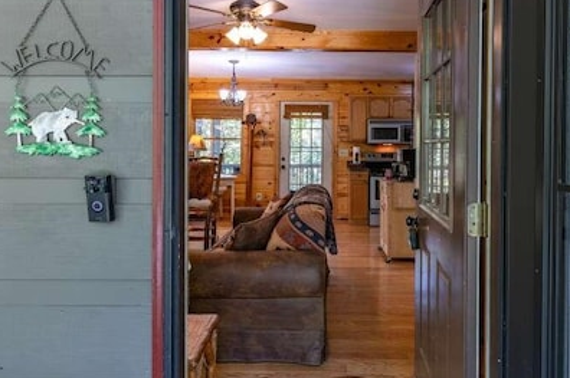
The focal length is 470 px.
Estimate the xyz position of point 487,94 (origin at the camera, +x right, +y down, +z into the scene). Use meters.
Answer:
(0.58, -0.27, 1.31)

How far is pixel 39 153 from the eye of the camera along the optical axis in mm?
1251

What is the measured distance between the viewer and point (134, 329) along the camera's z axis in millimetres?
1282

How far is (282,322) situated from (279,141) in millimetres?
5951

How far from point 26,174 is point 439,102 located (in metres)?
1.49

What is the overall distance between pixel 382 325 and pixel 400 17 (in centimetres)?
244

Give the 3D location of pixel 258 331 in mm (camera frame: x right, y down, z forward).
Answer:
(-154, 863, 3003)

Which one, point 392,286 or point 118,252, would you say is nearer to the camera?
point 118,252

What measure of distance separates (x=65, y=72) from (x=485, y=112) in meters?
1.15

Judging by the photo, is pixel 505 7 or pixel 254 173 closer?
pixel 505 7

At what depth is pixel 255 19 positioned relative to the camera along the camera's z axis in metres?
3.43

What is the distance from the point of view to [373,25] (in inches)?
160

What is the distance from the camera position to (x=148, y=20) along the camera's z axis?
120cm

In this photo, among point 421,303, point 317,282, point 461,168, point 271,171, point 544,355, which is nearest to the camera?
point 544,355

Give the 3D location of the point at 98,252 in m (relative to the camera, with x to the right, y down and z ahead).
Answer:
(-0.48, 0.16, 1.27)

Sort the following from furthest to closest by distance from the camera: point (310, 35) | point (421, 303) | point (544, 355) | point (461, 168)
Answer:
point (310, 35), point (421, 303), point (461, 168), point (544, 355)

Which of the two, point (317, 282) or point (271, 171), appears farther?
point (271, 171)

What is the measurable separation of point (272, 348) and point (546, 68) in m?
2.43

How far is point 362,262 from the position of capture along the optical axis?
5.37 metres

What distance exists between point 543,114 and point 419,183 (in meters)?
1.25

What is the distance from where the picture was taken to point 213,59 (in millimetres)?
6271

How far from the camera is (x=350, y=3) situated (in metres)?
3.44

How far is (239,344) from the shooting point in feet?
9.89
